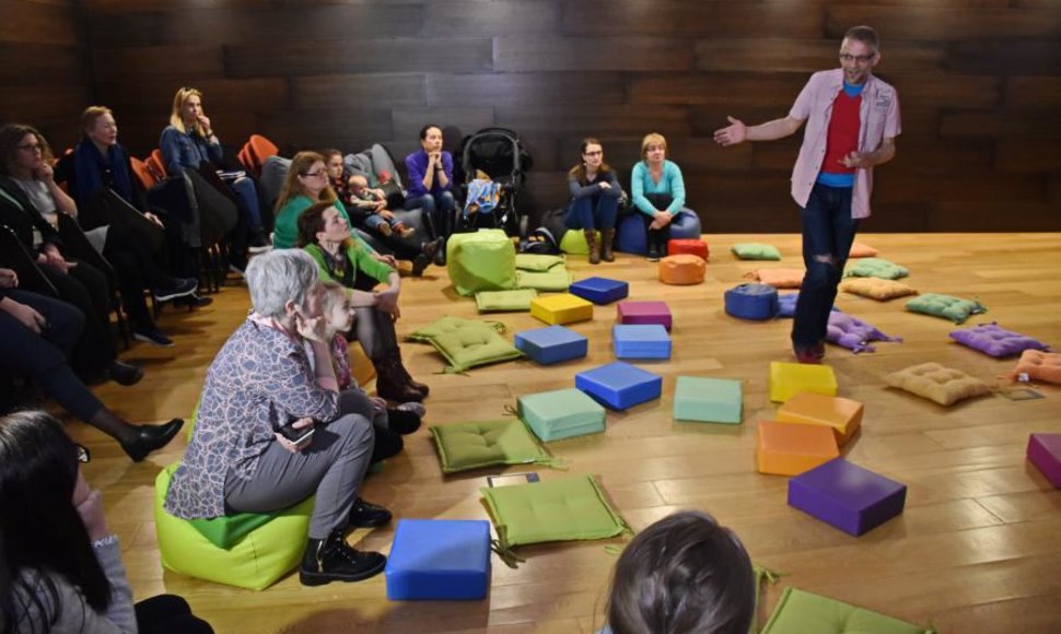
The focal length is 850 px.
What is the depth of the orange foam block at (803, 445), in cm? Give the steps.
Edge pixels: (756, 445), (840, 454)
Physical span ≈ 32.0 cm
Apparent span = sqrt((840 - 756)^2 + (454 - 445)^2) = 84 px
Distance = focal length * physical span / apparent span = 850 * 32.0 / 84 = 323.8 cm
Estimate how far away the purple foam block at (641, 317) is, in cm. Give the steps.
Edge pixels: (616, 308), (672, 317)
Physical span ≈ 33.0 cm
Apparent span = sqrt((672 - 616)^2 + (317 - 308)^2) = 57 px
Distance = focal length * physical span / apparent span = 850 * 33.0 / 57 = 492.1 cm
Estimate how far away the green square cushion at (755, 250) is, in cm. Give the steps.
Edge pixels: (731, 251), (779, 251)
Physical span ≈ 38.4 cm
Apparent span = 779 - 731 = 48 px
Distance = focal length * physical span / apparent span = 850 * 38.4 / 48 = 680.0 cm
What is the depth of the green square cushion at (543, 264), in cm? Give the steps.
Edge pixels: (515, 260), (565, 263)
Physical span ≈ 36.5 cm
Apparent span = sqrt((565 - 515)^2 + (263 - 260)^2) = 50 px
Distance = focal length * physical span / apparent span = 850 * 36.5 / 50 = 620.5 cm
